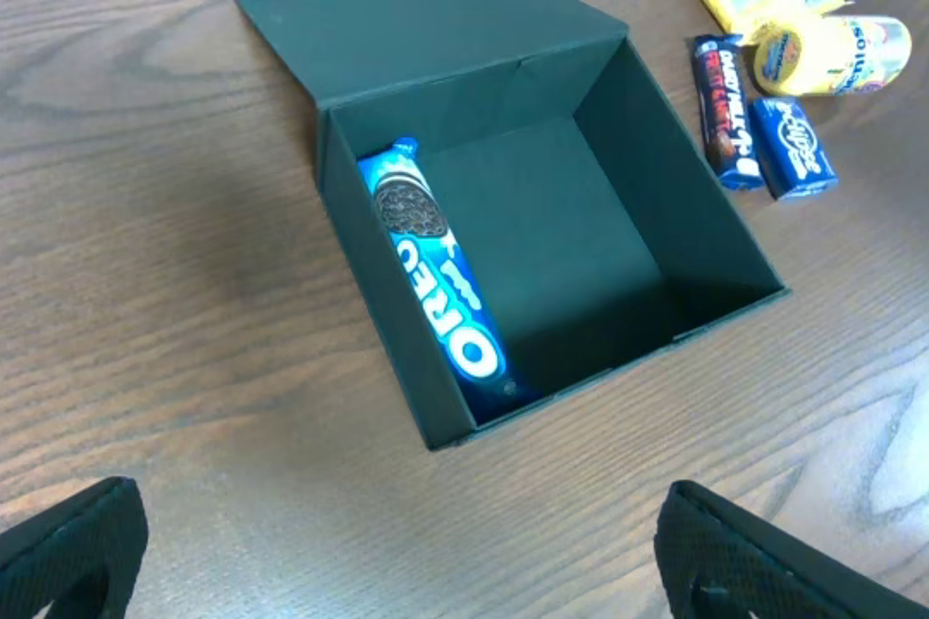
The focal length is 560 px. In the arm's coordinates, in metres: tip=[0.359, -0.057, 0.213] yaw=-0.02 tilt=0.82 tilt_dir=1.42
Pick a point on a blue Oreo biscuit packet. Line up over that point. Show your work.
Blue Oreo biscuit packet: pixel (799, 171)
Where the gripper would land: (332, 513)
Offset right in the picture ~ 0.320 m
Offset up in the picture ~ 0.235 m
Picture right, in the arm's axes = (cos(yaw), sin(yaw)) = (cos(-0.02), sin(-0.02)) = (1.000, -0.020)
Picture up, in the arm's axes = (-sin(yaw), cos(yaw)) = (0.020, 1.000)
Move = offset right * picture right + offset up * picture up = 0.320 * (1.000, -0.020) + 0.235 * (0.020, 1.000) = (0.325, 0.229) m
Goal = tip + move = (0.359, -0.057) + (0.325, 0.229) = (0.684, 0.172) m
Length of the move = sqrt(0.325**2 + 0.229**2) = 0.398 m
Lined up to begin with (within 0.02 m)? 0.398 >= 0.02, so no
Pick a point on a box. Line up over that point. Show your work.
Box: pixel (608, 243)
Where the gripper would land: (332, 513)
Offset right in the picture ~ 0.178 m
Offset up in the picture ~ 0.176 m
Picture right, in the arm's axes = (cos(yaw), sin(yaw)) = (cos(-0.02), sin(-0.02)) = (1.000, -0.020)
Picture up, in the arm's axes = (-sin(yaw), cos(yaw)) = (0.020, 1.000)
Move = offset right * picture right + offset up * picture up = 0.178 * (1.000, -0.020) + 0.176 * (0.020, 1.000) = (0.182, 0.172) m
Goal = tip + move = (0.359, -0.057) + (0.182, 0.172) = (0.541, 0.115) m
Length of the move = sqrt(0.182**2 + 0.172**2) = 0.250 m
Lined up to begin with (within 0.02 m)? 0.250 >= 0.02, so no
